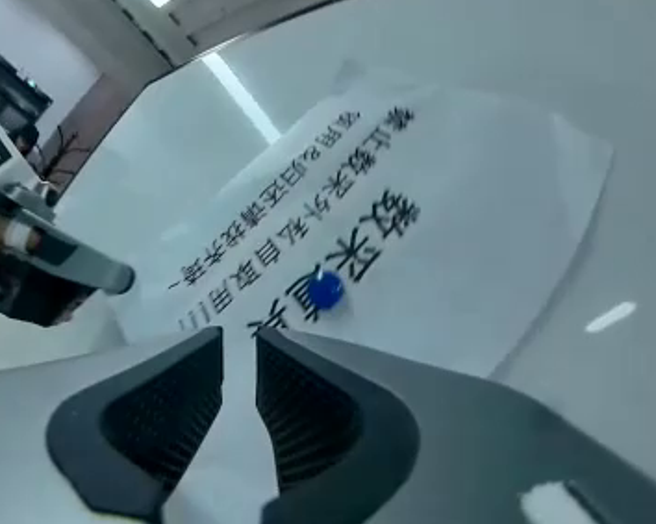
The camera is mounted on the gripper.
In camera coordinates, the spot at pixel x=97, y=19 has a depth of 119.8 cm.
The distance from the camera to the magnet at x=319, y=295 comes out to 15.5 cm.
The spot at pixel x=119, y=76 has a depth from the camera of 168.0 cm.
